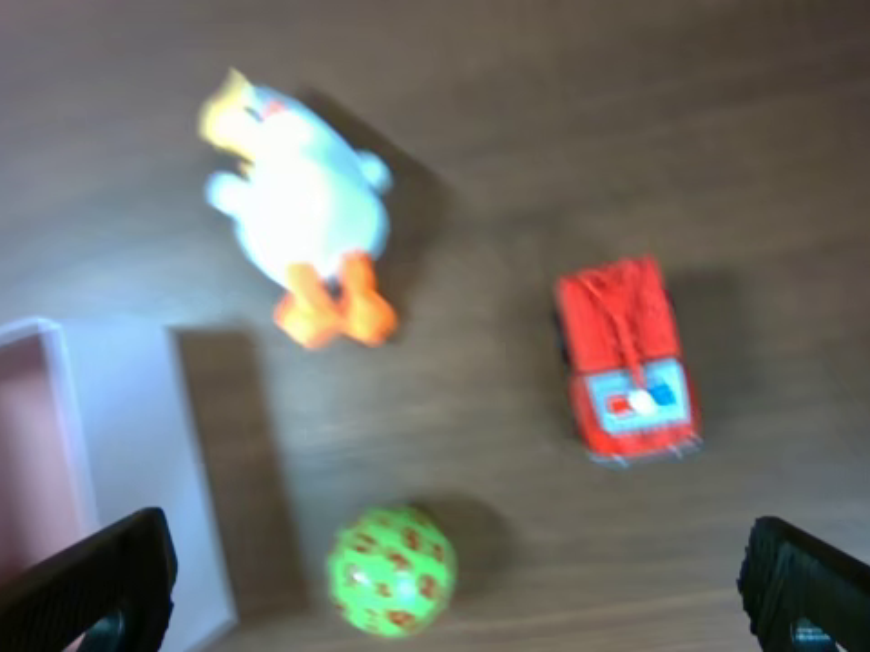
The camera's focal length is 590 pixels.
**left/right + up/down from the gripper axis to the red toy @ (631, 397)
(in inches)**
The in-plane displacement from the gripper axis to the red toy @ (631, 397) amounts to 2.8 in to the right and 2.6 in down.

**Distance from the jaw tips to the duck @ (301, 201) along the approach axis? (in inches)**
For the fingertips to be even with the duck @ (301, 201), the arm must advance 9.0 in.

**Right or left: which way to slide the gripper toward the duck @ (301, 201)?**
For alignment with the duck @ (301, 201), the direction of travel is left.

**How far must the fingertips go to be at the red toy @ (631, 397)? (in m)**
The distance from the fingertips to the red toy @ (631, 397) is 0.181 m.

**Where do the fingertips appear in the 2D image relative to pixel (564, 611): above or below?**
In the 2D image, the fingertips are above pixel (564, 611).

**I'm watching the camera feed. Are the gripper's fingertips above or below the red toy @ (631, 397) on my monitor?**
In the photo, the gripper's fingertips are below the red toy @ (631, 397).

